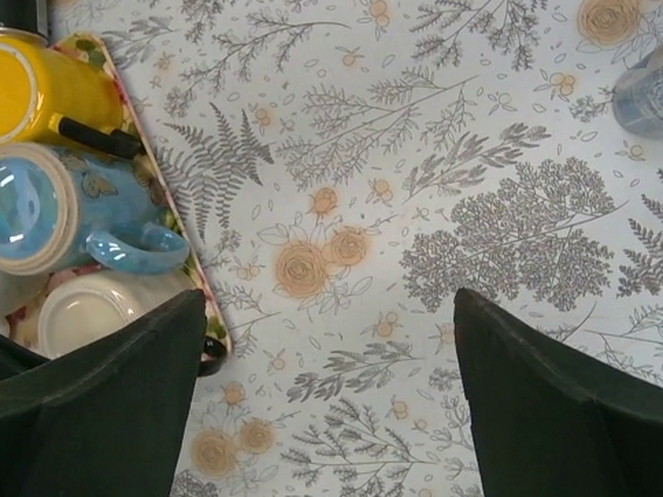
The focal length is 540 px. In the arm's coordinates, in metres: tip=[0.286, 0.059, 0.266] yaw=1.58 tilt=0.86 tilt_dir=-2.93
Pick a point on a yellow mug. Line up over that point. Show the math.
Yellow mug: at (18, 89)
Going straight down, the gripper lands at: (412, 246)
Error right in the image: about -0.257 m
Error up in the image: about 0.107 m
Image right, in the arm's axes = (cos(yaw), sin(yaw)) = (cos(1.58), sin(1.58)) = (-0.009, 1.000)
Image up, in the arm's axes = (-sin(yaw), cos(yaw)) = (-1.000, -0.009)
Move = error right * image right + error up * image up = -0.257 * (-0.009, 1.000) + 0.107 * (-1.000, -0.009) = (-0.105, -0.258) m
New position = tip + move = (0.286, 0.059) + (-0.105, -0.258) = (0.181, -0.199) m
Distance to move = sqrt((-0.105)^2 + (-0.258)^2) = 0.279 m
Lined up before moving (within 0.02 m)? 0.279 >= 0.02, so no
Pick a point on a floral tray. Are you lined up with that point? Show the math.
Floral tray: at (84, 47)
Going straight down, the gripper lands at: (412, 246)
Error right in the image: about -0.269 m
Error up in the image: about 0.160 m
Image right, in the arm's axes = (cos(yaw), sin(yaw)) = (cos(1.58), sin(1.58)) = (-0.009, 1.000)
Image up, in the arm's axes = (-sin(yaw), cos(yaw)) = (-1.000, -0.009)
Move = error right * image right + error up * image up = -0.269 * (-0.009, 1.000) + 0.160 * (-1.000, -0.009) = (-0.158, -0.270) m
New position = tip + move = (0.286, 0.059) + (-0.158, -0.270) = (0.128, -0.211) m
Distance to move = sqrt((-0.158)^2 + (-0.270)^2) = 0.313 m
Lined up (within 0.02 m)? 0.313 >= 0.02, so no
